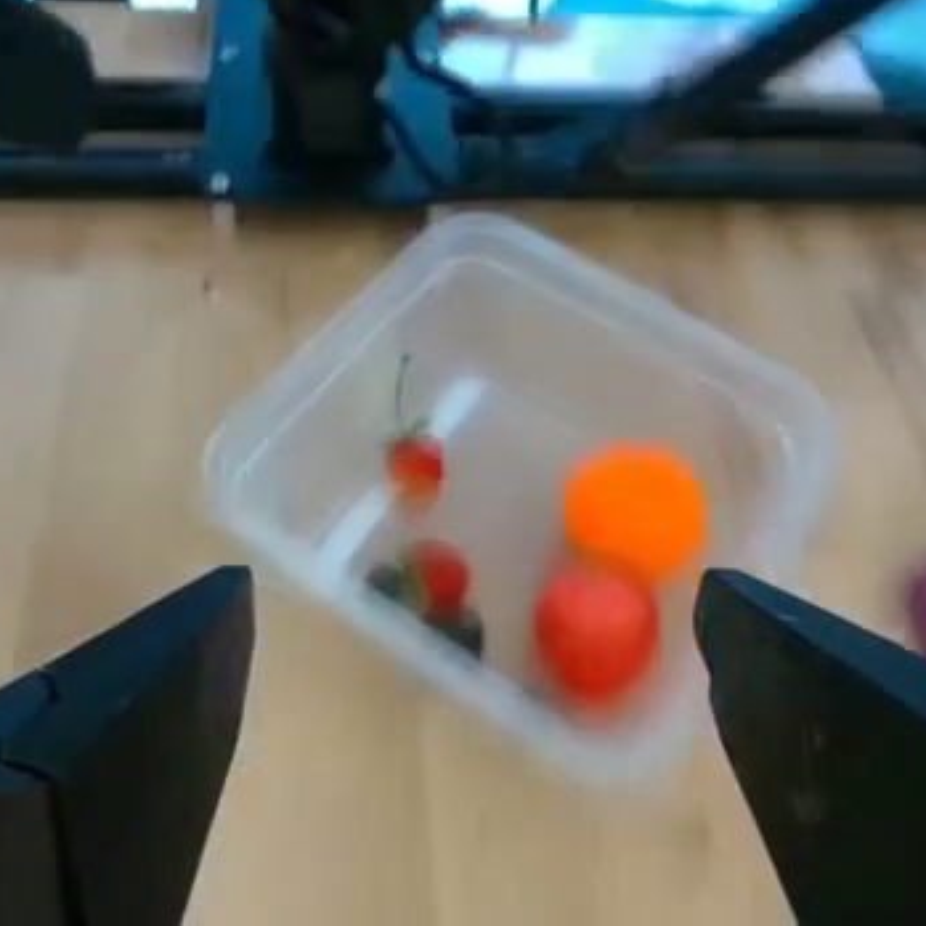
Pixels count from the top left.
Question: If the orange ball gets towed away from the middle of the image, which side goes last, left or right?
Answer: left

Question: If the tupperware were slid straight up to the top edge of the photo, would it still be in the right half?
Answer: yes

